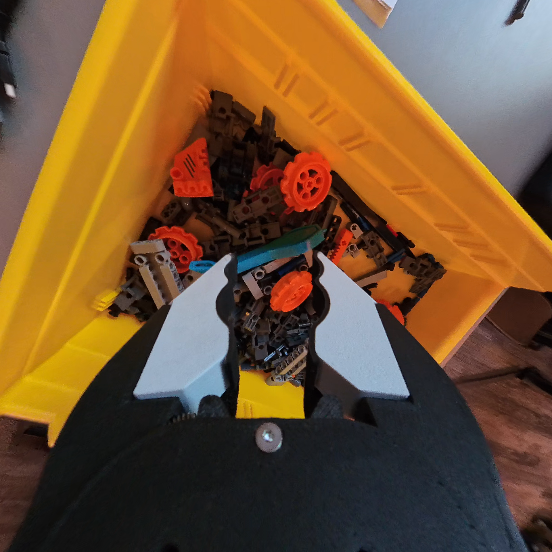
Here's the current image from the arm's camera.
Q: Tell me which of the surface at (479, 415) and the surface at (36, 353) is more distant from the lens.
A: surface at (479, 415)
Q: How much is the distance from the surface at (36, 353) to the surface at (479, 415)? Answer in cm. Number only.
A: 225.6
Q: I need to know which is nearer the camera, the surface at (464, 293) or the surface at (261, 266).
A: surface at (261, 266)
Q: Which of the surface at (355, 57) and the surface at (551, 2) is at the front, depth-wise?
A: surface at (355, 57)
